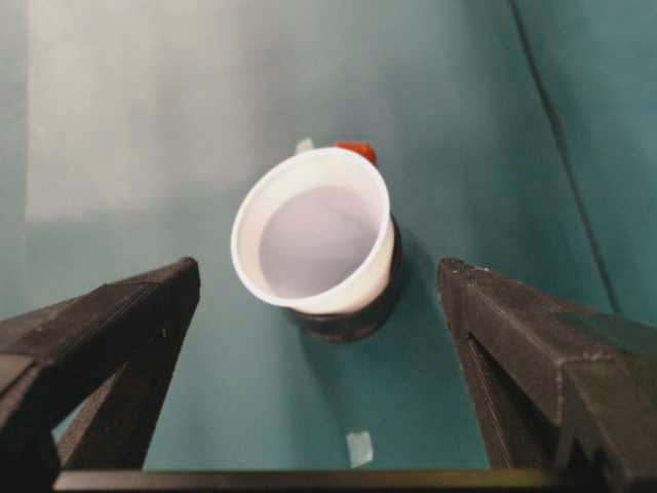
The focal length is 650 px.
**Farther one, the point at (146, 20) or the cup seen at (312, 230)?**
the point at (146, 20)

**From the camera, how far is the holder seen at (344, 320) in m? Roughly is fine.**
0.33 m

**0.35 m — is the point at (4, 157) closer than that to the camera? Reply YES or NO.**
NO

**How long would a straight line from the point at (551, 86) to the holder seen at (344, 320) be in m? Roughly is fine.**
0.21 m

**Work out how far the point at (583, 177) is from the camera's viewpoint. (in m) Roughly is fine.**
0.38 m

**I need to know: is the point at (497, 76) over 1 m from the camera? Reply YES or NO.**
NO

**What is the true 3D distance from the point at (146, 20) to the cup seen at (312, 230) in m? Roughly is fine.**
0.24 m

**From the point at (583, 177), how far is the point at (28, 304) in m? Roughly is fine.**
0.35 m

